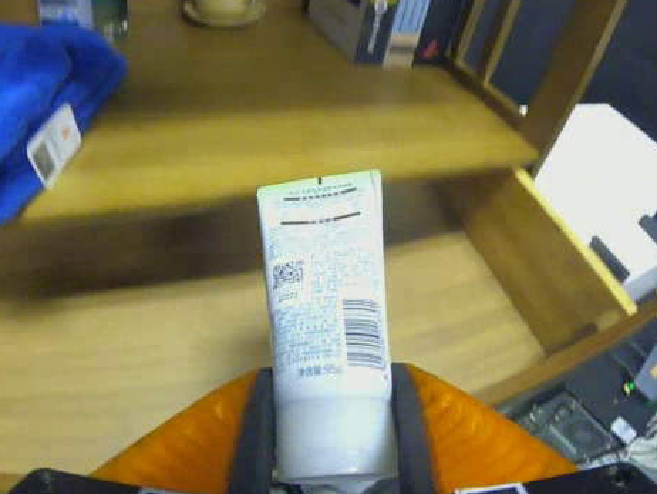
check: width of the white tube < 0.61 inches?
No.

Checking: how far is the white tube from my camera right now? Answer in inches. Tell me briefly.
Roughly 5.4 inches.

